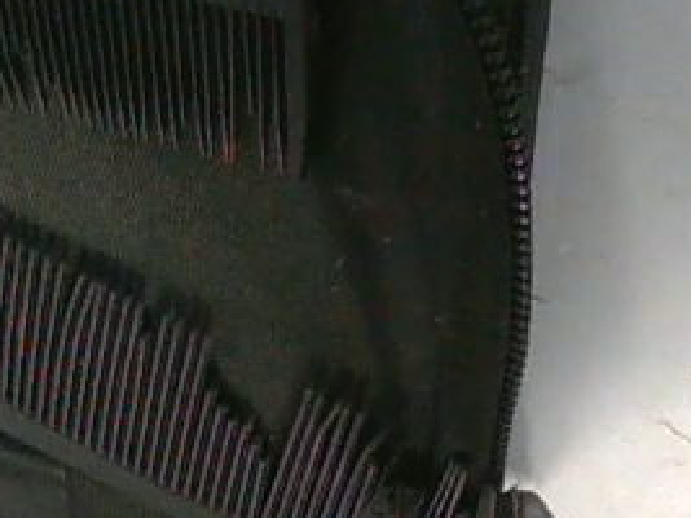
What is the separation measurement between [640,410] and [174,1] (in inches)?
2.88

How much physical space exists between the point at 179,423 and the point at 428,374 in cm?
3.8

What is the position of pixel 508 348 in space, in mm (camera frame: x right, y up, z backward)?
(20, -11, -134)

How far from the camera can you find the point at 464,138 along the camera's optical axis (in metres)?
0.123

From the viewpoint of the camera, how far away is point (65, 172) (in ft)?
0.485

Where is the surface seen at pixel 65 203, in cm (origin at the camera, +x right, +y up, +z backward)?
(-3.6, 0.7, -15.1)

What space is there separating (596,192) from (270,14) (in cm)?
4.1

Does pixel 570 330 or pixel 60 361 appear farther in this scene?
pixel 60 361

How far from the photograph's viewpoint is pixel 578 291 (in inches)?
5.29

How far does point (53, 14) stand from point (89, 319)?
0.138 ft

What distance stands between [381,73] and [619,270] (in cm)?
3.6

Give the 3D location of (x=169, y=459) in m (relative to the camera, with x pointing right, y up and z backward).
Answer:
(-0.025, -0.029, -0.160)

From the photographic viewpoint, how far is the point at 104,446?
6.47 inches

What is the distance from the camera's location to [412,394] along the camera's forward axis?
142 mm

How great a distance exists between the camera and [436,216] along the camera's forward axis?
0.129 m

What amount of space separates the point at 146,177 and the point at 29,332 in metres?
0.034

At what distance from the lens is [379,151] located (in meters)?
0.128

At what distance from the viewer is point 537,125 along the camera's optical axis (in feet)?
0.421

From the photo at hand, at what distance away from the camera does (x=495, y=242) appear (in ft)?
0.419
